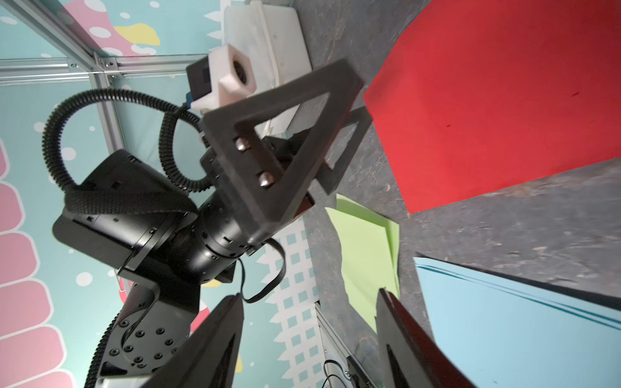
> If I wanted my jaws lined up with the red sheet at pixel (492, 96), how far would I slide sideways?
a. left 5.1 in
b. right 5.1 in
b
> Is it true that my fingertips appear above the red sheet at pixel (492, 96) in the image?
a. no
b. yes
a
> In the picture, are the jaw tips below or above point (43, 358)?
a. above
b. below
a
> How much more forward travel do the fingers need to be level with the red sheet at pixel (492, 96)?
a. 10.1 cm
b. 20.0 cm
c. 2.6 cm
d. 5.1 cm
a
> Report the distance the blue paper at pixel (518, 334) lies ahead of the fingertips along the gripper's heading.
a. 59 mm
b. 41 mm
b
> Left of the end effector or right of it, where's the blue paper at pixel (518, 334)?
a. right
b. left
a
